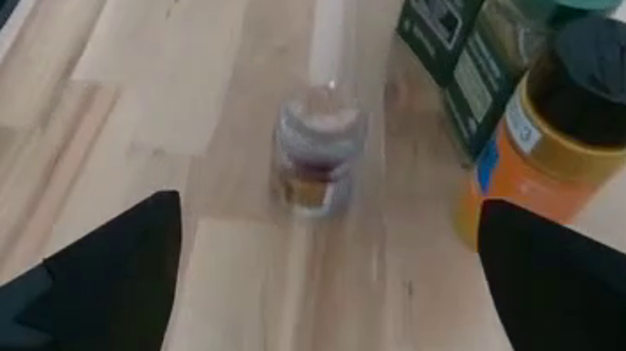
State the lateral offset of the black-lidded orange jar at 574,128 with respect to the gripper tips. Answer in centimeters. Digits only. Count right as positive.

+9.0

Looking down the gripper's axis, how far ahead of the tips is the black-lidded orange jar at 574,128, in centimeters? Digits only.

8.6

